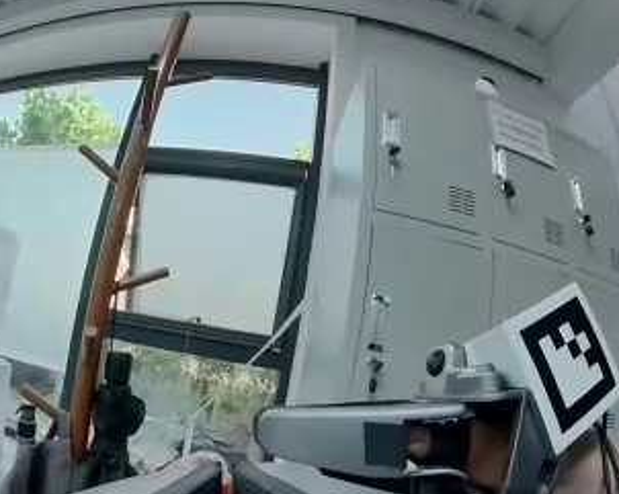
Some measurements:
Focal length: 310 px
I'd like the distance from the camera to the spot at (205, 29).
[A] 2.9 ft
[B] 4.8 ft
[B]

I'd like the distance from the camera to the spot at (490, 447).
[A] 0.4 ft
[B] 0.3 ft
[A]

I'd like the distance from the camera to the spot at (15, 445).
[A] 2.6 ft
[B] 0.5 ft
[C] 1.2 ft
[A]

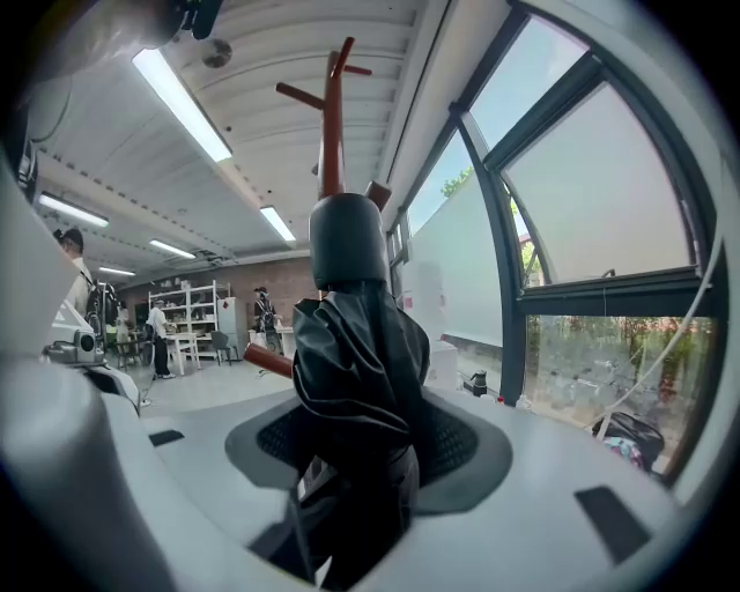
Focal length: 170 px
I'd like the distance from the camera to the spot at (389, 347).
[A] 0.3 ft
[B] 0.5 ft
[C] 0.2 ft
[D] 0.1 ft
[A]

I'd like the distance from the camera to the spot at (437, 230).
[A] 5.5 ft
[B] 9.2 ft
[A]

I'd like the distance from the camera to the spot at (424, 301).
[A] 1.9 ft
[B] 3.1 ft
[B]

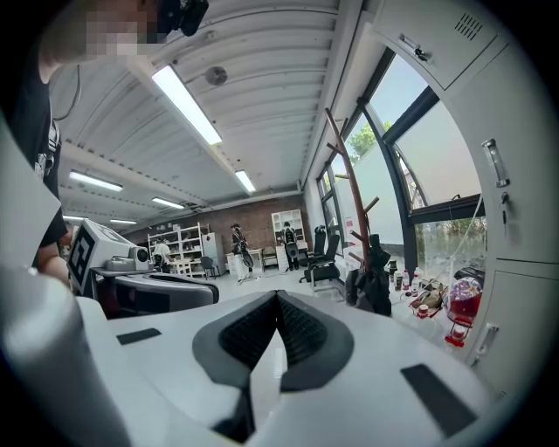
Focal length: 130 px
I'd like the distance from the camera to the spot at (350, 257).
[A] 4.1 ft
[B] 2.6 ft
[A]

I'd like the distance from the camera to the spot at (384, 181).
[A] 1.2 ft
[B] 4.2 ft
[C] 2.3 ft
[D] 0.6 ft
[B]

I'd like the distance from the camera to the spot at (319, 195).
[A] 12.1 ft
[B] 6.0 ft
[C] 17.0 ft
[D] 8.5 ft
[A]

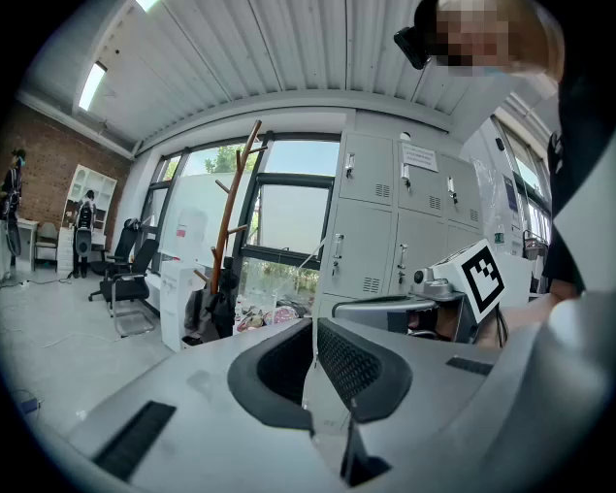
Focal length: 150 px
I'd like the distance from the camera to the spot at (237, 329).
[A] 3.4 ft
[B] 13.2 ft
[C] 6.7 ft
[A]

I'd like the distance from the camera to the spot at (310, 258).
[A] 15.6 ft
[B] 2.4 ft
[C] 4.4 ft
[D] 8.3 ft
[C]

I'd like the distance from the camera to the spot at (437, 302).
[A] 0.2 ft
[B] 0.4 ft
[B]

